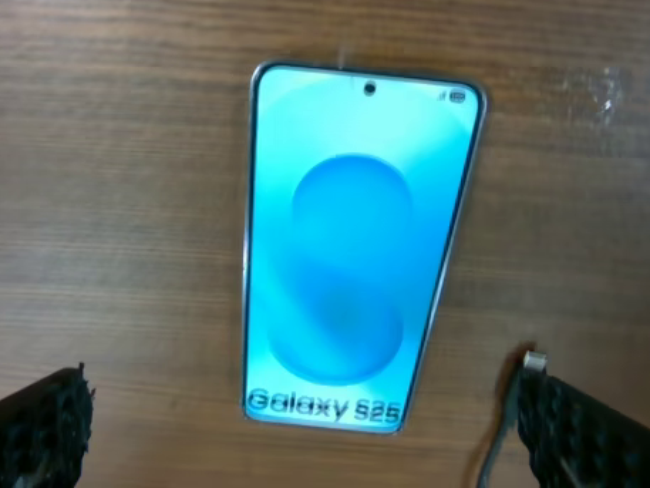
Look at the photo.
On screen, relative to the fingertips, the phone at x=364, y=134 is higher.
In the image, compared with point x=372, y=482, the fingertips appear higher.
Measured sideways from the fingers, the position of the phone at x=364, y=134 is 16 millimetres to the right.
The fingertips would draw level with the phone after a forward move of 70 millimetres.
